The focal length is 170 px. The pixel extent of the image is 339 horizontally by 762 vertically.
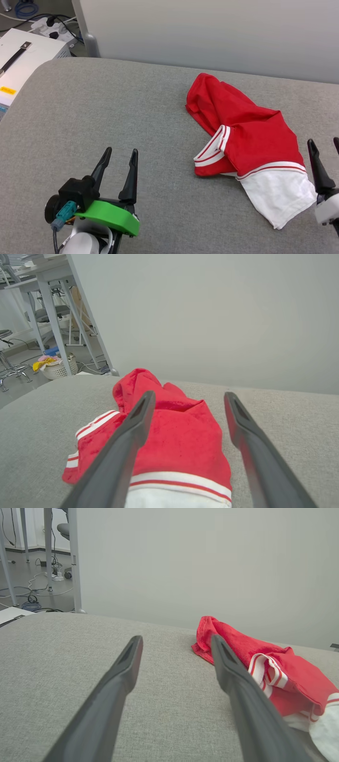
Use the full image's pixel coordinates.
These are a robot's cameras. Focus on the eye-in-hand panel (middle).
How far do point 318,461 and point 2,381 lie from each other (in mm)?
2286

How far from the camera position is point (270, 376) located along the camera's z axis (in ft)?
1.803

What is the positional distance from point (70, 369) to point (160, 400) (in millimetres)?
1237

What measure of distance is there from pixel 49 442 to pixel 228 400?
36.4cm

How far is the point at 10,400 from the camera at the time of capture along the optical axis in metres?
1.363

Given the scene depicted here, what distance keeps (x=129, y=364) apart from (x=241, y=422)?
2.600 feet

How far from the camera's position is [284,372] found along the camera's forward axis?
0.521 meters

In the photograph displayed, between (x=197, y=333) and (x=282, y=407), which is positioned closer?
(x=282, y=407)

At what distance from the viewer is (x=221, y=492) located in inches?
7.13

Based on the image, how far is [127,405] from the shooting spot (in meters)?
0.344

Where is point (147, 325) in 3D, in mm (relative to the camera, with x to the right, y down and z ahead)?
(-83, -214, 667)

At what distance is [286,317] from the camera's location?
44.4 centimetres

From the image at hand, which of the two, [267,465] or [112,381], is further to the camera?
[112,381]

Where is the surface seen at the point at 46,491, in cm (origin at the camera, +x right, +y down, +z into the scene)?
(-17.3, 15.6, 25.0)

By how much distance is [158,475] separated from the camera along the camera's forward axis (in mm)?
185

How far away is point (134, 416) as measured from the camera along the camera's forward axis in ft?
0.295

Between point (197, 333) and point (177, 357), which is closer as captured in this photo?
point (197, 333)
